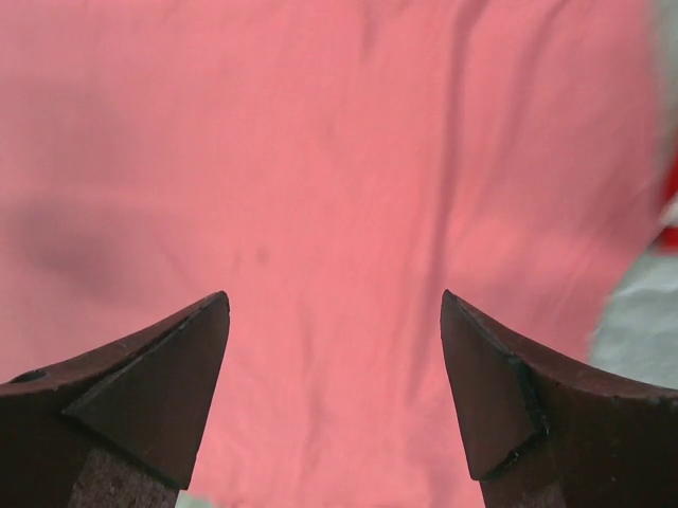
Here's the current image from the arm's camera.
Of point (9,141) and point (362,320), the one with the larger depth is point (9,141).
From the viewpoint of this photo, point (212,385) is 131 millimetres away.
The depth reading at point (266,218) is 325 millimetres.
